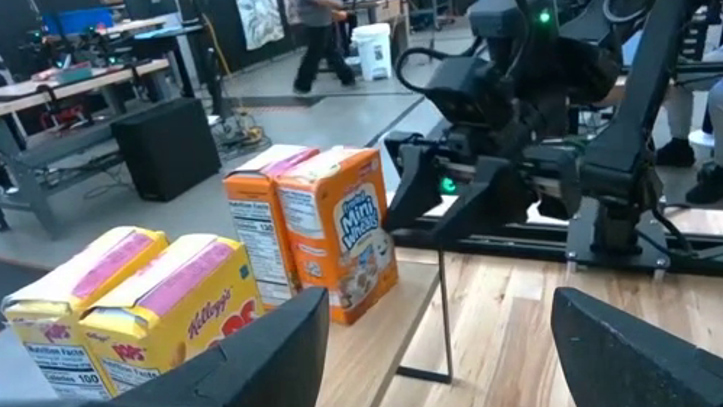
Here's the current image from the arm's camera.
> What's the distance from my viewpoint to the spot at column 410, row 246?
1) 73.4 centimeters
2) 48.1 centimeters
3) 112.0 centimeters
1
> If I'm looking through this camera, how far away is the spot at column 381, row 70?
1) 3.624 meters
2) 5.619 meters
2
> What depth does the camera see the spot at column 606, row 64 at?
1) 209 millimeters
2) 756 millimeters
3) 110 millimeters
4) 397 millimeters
4
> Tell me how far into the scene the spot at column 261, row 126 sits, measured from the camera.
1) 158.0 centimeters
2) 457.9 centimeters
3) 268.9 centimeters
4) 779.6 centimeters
2
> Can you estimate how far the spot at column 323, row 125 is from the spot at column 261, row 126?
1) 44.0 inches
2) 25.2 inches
2
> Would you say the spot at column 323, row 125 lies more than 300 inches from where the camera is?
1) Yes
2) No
2
